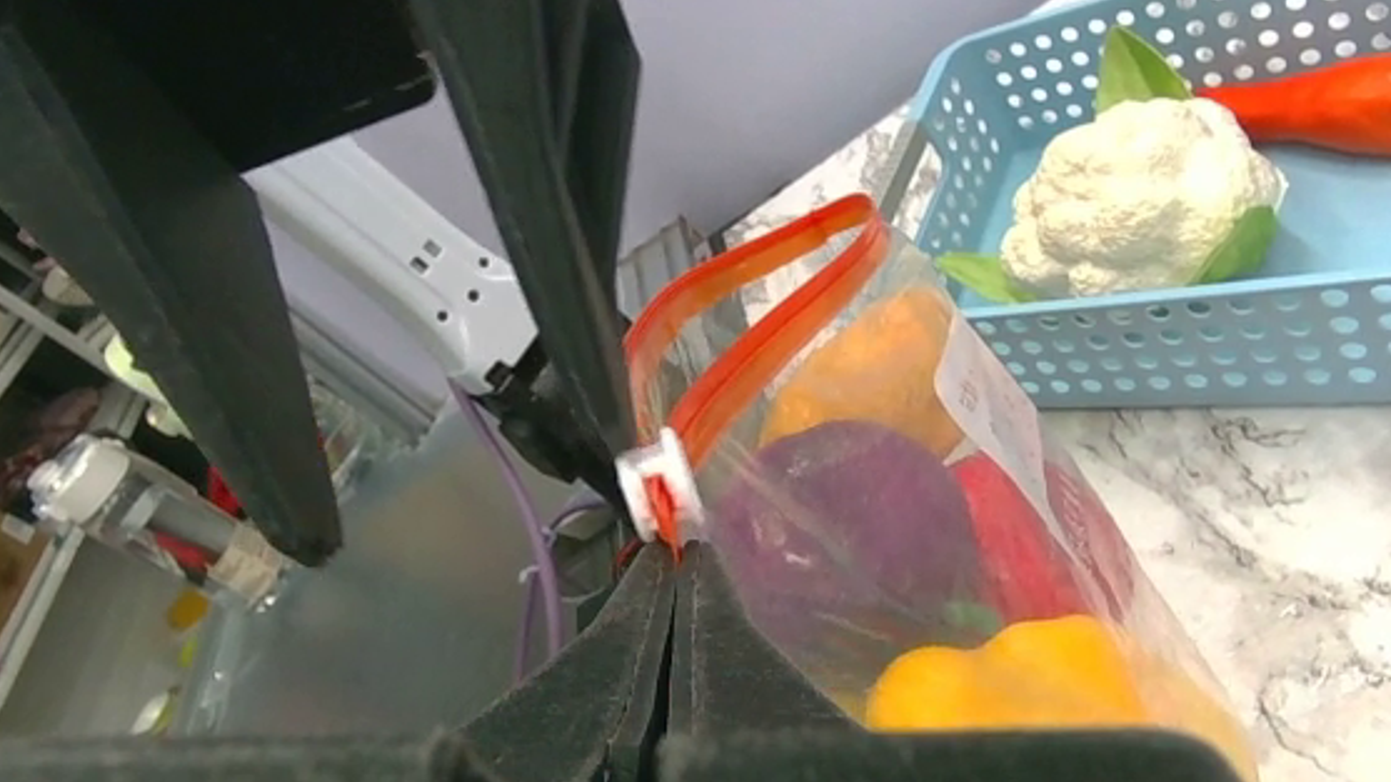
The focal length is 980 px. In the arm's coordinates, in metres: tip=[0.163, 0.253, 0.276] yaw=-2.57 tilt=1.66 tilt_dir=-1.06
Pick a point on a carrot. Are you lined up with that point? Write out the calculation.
Carrot: pixel (1384, 103)
Going straight down, the gripper lands at: (683, 562)
Gap right in the image: about 0.201 m
Gap up in the image: about 0.298 m
Image right, in the arm's axes = (cos(yaw), sin(yaw)) = (cos(-2.57), sin(-2.57)) = (-0.841, -0.541)
Image up, in the arm's axes = (-sin(yaw), cos(yaw)) = (0.541, -0.841)
Move = gap right * image right + gap up * image up = 0.201 * (-0.841, -0.541) + 0.298 * (0.541, -0.841) = (-0.008, -0.359) m
Goal = tip + move = (0.163, 0.253) + (-0.008, -0.359) = (0.155, -0.106) m
Distance to move = sqrt((-0.008)^2 + (-0.359)^2) = 0.359 m
Lined up (within 0.02 m)? 0.359 >= 0.02, so no
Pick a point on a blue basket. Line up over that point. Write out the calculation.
Blue basket: pixel (1379, 301)
Going straight down, the gripper lands at: (683, 562)
Gap right in the image: about 0.144 m
Gap up in the image: about 0.167 m
Image right, in the arm's axes = (cos(yaw), sin(yaw)) = (cos(-2.57), sin(-2.57)) = (-0.841, -0.541)
Image up, in the arm's axes = (-sin(yaw), cos(yaw)) = (0.541, -0.841)
Move = gap right * image right + gap up * image up = 0.144 * (-0.841, -0.541) + 0.167 * (0.541, -0.841) = (-0.031, -0.218) m
Goal = tip + move = (0.163, 0.253) + (-0.031, -0.218) = (0.132, 0.035) m
Distance to move = sqrt((-0.031)^2 + (-0.218)^2) = 0.220 m
Lined up already (within 0.02 m)? 0.220 >= 0.02, so no
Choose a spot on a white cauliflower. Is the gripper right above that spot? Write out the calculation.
White cauliflower: pixel (1130, 201)
Going straight down, the gripper lands at: (683, 562)
Gap right in the image: about 0.093 m
Gap up in the image: about 0.266 m
Image right, in the arm's axes = (cos(yaw), sin(yaw)) = (cos(-2.57), sin(-2.57)) = (-0.841, -0.541)
Image up, in the arm's axes = (-sin(yaw), cos(yaw)) = (0.541, -0.841)
Move = gap right * image right + gap up * image up = 0.093 * (-0.841, -0.541) + 0.266 * (0.541, -0.841) = (0.066, -0.274) m
Goal = tip + move = (0.163, 0.253) + (0.066, -0.274) = (0.229, -0.021) m
Distance to move = sqrt(0.066^2 + (-0.274)^2) = 0.282 m
Lined up (within 0.02 m)? 0.282 >= 0.02, so no
